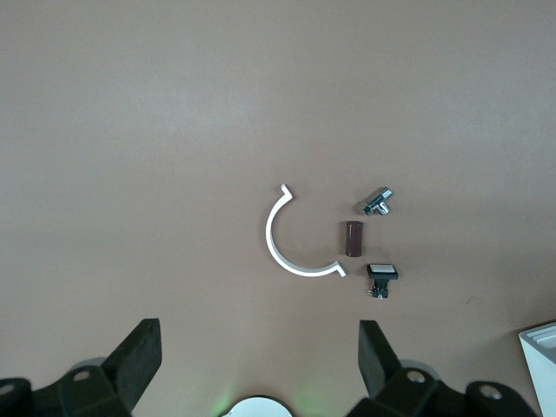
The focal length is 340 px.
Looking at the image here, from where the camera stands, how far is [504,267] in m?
0.614

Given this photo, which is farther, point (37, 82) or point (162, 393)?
point (162, 393)

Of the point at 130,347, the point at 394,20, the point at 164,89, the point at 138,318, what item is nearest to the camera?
the point at 130,347

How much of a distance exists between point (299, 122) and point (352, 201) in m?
0.168

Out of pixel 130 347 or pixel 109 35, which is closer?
pixel 130 347

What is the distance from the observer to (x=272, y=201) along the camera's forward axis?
619mm

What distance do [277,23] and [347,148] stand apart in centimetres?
24.1

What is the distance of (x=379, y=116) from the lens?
58.0 cm

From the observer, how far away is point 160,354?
156mm

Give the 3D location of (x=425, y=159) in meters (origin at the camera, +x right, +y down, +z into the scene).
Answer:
(0.253, -0.093, 0.588)

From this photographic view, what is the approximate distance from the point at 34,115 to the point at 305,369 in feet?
2.339

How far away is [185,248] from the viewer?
2.124 ft

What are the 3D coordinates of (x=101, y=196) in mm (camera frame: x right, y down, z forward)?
(-343, -30, 639)

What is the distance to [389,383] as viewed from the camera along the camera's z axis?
108 mm

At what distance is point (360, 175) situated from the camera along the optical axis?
0.600 metres

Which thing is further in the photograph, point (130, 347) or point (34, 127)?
point (34, 127)

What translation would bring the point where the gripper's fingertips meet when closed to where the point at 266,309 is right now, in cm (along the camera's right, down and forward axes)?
(-1.8, 12.9, 49.6)

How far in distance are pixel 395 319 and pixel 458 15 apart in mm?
541

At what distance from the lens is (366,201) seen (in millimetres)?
608

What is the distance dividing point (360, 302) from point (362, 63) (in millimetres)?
432

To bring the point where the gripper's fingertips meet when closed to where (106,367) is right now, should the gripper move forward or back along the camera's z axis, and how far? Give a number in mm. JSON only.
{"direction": "back", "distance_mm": 49}

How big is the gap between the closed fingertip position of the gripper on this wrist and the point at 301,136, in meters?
0.475

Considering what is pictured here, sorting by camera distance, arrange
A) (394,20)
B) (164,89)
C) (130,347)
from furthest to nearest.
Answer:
(164,89)
(394,20)
(130,347)

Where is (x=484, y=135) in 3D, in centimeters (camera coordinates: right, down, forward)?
(35.0, -13.3, 57.4)

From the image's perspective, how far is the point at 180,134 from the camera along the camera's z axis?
0.608 metres

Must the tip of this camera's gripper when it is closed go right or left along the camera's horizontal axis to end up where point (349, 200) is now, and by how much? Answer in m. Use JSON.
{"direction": "right", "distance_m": 0.135}

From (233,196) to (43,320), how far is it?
19.19 inches
